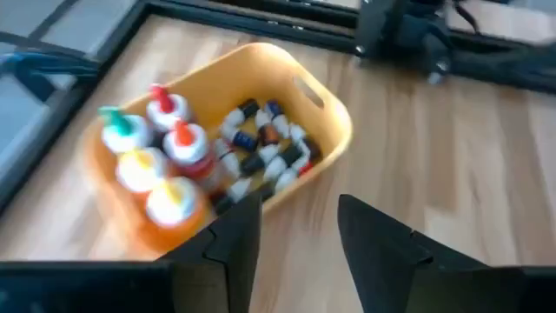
Q: Please tell me the depth of the food coloring bottles at [265, 151] as seen from the camera. I need it in cm.
A: 27.5 cm
Q: From where the camera is, is the point at [64, 47] the more distant one compared to the point at [113, 236]? Yes or no?
A: yes
Q: Depth of the point at [63, 140] from the viewer (cm)?
A: 29.9 cm
Q: If I drew a straight line from the point at [113, 236] to the food coloring bottles at [265, 151], how long would it be (cm)?
A: 16.0 cm
Q: Compute the depth of the point at [13, 229] in camera coordinates. I need it in cm.
A: 25.4 cm
Q: Distance of the point at [135, 203] from the lens (cm)?
A: 19.2 cm
Q: How far apart are the point at [493, 198] and the point at [64, 47] in real space, point to point (cm)?
A: 49.1 cm
Q: Could you estimate how much farther the point at [493, 198] is from the camera than the point at [129, 143] (cm)?
A: 9.7 cm
